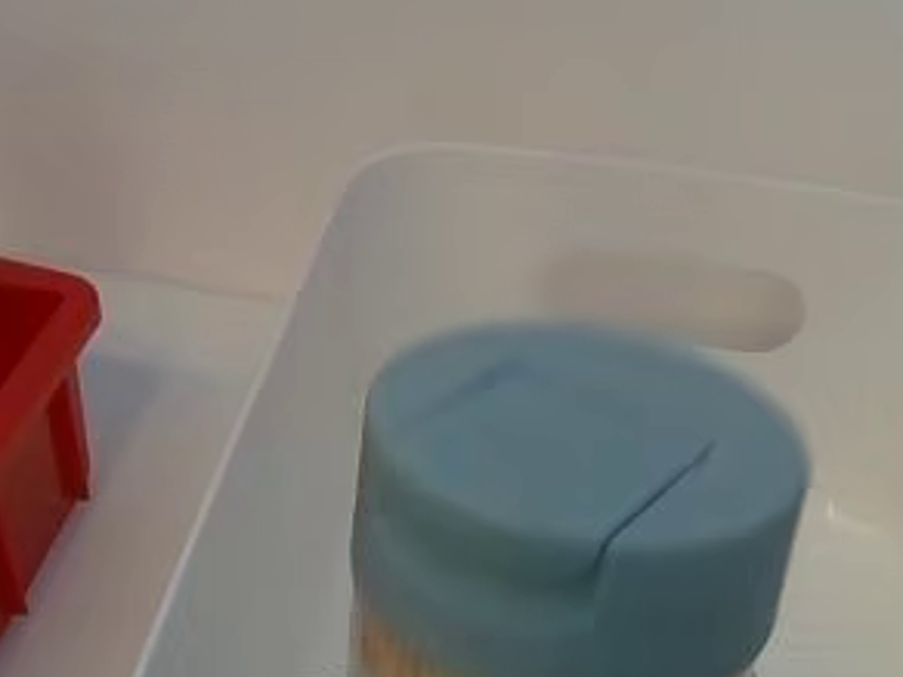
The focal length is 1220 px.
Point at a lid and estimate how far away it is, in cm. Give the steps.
Pixel: (579, 496)
Edge pixels: (361, 486), (790, 547)
Size in pixels = √((790 − 361)² + (547 − 486)²) = 433 px
Real size ≈ 4.1 cm
Distance = focal length × real size / size in pixels = 1220 × 4.1 / 433 = 11.6 cm
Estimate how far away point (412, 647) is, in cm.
11.6
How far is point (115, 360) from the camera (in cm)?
44.2
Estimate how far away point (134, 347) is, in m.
0.449
